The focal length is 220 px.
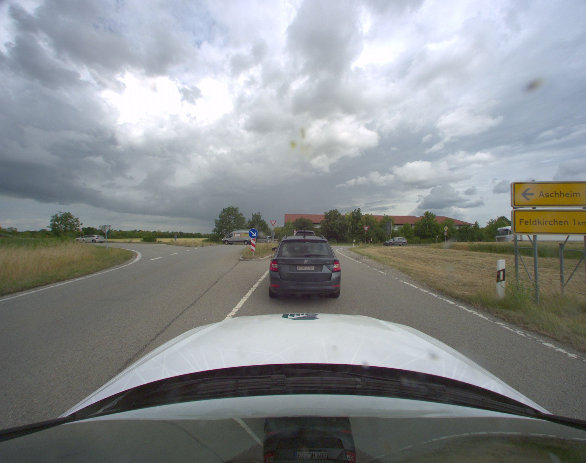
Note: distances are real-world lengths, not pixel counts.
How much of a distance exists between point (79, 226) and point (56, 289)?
194ft

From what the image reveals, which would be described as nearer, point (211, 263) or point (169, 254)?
point (211, 263)

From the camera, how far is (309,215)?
262 ft

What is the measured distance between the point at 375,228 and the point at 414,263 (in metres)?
43.0

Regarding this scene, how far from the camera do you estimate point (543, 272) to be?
1010 cm

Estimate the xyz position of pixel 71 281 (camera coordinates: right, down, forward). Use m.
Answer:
(-7.53, 1.68, 7.33)

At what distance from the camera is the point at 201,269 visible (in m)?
9.28

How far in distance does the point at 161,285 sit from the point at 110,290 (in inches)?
46.7

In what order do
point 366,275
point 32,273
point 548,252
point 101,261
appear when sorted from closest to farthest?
point 366,275
point 32,273
point 101,261
point 548,252

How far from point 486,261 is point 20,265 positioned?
79.3 feet

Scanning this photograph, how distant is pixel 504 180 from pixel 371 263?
7.44 metres

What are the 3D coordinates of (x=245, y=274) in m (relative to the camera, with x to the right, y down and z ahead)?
(-1.91, 1.61, 8.13)

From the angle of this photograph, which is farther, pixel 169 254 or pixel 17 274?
pixel 169 254

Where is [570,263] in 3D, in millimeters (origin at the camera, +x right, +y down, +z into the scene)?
(16029, 1901, 12847)

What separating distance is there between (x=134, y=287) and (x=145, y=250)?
1719cm

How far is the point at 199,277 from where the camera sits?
301 inches

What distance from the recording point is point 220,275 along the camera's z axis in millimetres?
7977

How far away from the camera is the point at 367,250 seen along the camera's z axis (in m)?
22.8

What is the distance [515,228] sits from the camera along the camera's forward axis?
5244 mm

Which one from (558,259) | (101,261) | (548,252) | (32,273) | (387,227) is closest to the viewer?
(32,273)

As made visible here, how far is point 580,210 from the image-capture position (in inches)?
200

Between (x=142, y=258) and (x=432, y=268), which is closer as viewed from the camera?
(x=432, y=268)

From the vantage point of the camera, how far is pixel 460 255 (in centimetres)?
1853
